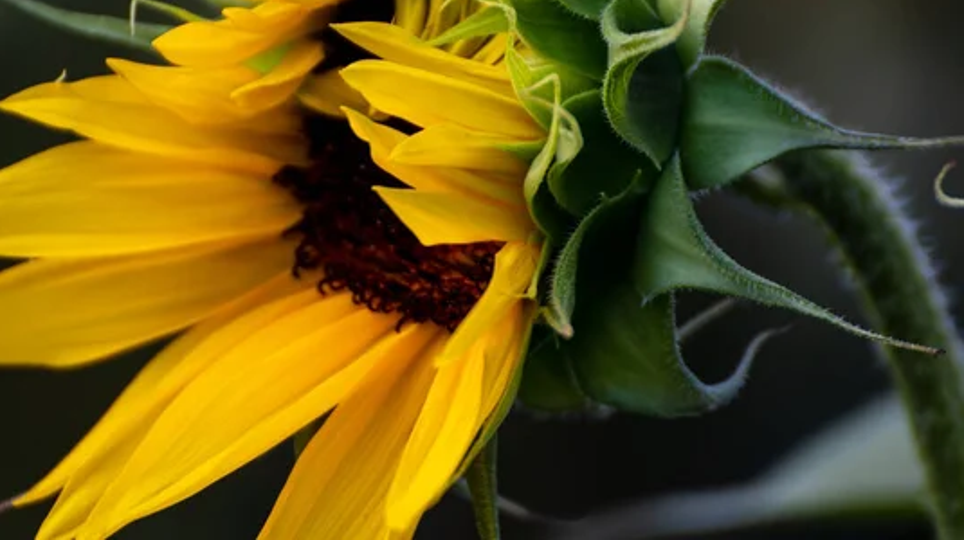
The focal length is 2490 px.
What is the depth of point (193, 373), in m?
0.315
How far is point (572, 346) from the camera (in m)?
0.305
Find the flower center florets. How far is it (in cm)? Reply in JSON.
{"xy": [375, 236], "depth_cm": 32.8}
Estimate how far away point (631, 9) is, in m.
0.297
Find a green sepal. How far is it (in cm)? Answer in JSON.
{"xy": [709, 263], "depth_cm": 28.1}
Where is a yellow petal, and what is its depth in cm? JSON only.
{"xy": [92, 305], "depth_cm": 32.7}
